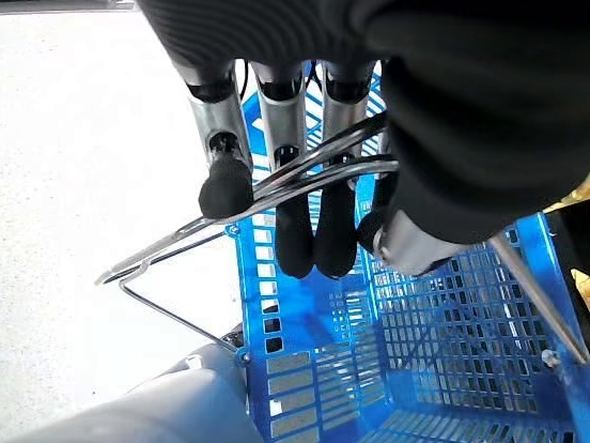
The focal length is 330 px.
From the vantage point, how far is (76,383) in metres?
0.460

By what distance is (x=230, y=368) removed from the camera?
256mm

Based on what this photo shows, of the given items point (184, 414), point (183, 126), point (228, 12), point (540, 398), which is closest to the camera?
point (228, 12)

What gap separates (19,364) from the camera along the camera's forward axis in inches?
17.59

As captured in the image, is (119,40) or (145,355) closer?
(145,355)

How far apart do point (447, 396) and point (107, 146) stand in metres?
0.658

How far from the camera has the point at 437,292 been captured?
1.390 ft

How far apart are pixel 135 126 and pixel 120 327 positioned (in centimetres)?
36.5

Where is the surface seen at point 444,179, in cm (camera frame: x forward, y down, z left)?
(6.5, -0.8, -2.8)

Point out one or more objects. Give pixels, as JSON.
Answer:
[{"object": "basket", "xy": [419, 382]}]

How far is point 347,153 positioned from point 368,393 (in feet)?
1.309

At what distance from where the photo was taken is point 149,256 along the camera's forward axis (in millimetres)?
212

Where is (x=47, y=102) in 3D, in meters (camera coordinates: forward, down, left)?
(0.603, -0.209, 0.438)

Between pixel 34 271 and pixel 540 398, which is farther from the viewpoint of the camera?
pixel 34 271

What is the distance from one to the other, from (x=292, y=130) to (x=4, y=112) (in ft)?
2.233

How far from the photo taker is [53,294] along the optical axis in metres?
0.491

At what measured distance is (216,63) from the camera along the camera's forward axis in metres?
0.085

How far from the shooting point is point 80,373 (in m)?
0.465
